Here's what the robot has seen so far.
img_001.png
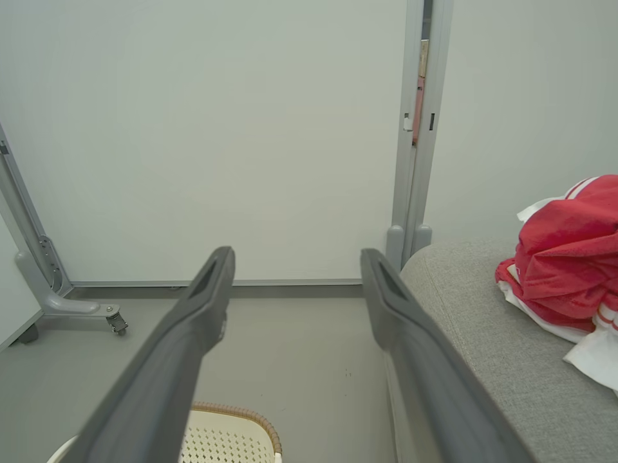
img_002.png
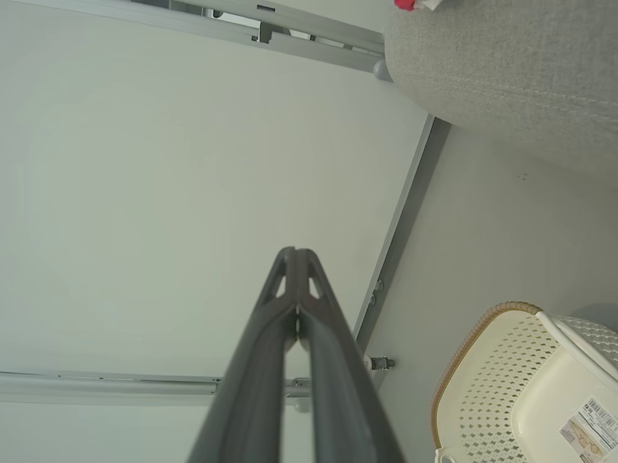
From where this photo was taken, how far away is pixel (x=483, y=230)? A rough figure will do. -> 66 centimetres
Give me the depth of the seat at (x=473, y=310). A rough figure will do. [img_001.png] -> 37 centimetres
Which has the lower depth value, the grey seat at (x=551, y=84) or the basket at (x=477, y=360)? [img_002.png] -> The grey seat
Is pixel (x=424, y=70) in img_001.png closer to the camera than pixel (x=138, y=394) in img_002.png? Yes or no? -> Yes
